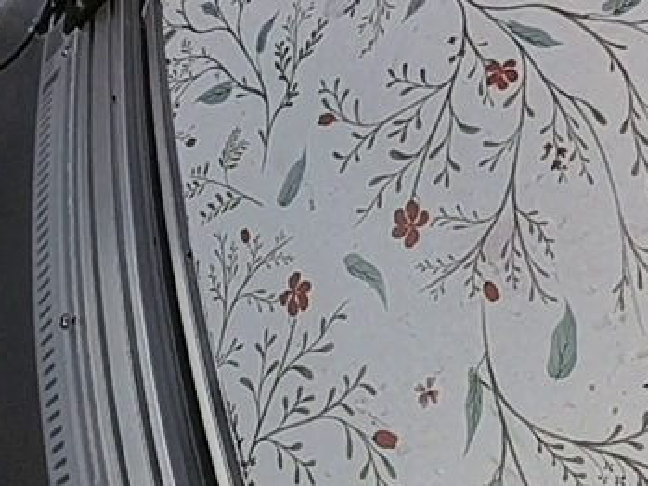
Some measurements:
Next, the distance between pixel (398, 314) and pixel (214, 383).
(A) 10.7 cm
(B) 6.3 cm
A
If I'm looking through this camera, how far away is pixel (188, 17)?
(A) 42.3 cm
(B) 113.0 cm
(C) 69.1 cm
A
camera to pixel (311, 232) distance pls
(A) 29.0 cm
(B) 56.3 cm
A
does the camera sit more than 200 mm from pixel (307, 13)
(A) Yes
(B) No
A
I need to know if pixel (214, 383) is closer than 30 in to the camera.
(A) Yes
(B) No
A
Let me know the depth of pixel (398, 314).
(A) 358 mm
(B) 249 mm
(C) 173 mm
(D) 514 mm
B
